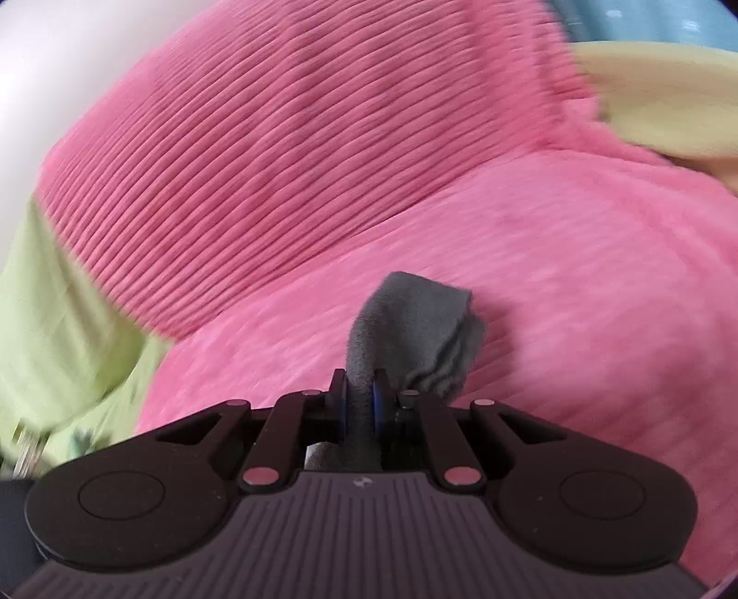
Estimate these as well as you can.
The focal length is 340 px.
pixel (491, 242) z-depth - 326 millimetres.
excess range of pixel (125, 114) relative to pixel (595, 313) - 150 millimetres.
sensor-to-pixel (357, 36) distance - 340 millimetres.
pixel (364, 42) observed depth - 344 millimetres.
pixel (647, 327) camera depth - 169 millimetres.
